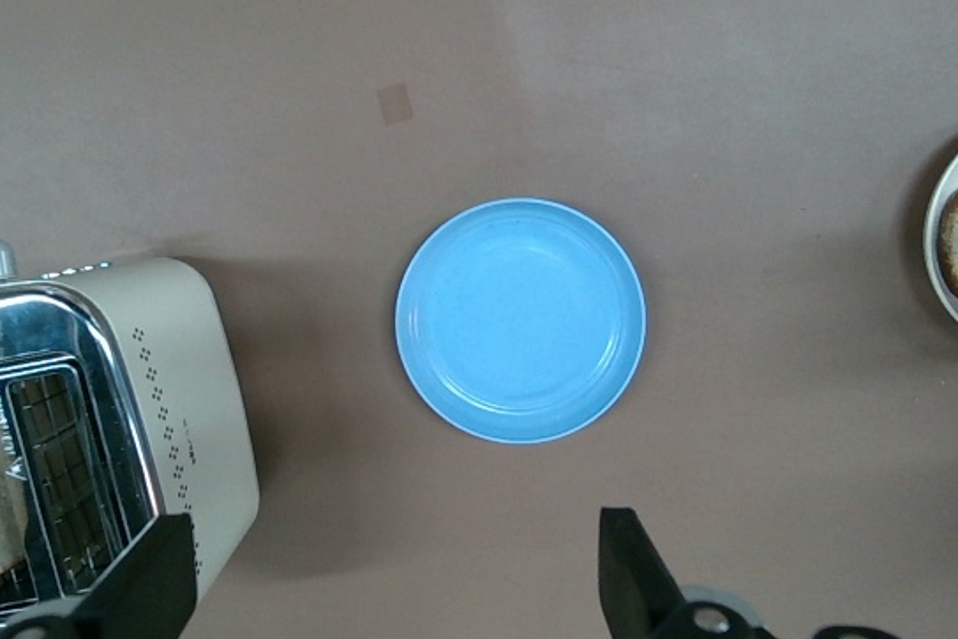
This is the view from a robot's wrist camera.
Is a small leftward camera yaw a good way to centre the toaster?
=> Yes.
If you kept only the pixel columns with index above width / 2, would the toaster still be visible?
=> No.
